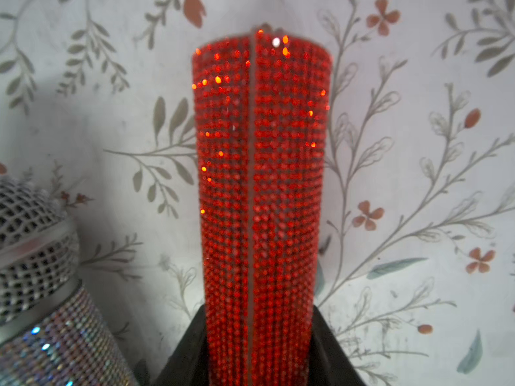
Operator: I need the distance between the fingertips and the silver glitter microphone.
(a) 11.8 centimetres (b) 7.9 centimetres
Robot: b
